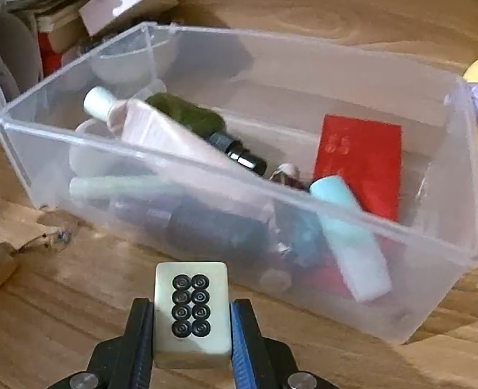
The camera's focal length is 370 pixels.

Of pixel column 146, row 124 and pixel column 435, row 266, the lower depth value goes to pixel column 435, row 266.
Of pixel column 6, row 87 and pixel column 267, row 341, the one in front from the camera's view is pixel column 267, row 341.
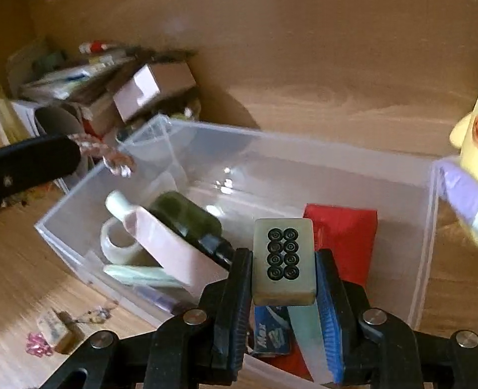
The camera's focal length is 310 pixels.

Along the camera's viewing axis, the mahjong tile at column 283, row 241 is 0.119 m out.
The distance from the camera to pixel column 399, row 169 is 0.194 m.
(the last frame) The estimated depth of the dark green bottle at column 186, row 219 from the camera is 0.232 m.
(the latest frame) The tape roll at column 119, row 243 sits 0.243 m from the camera.
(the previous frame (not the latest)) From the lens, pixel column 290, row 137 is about 0.285 m away.
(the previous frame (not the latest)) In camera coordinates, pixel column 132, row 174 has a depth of 0.164 m.
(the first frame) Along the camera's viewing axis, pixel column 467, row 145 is 0.160 m out.
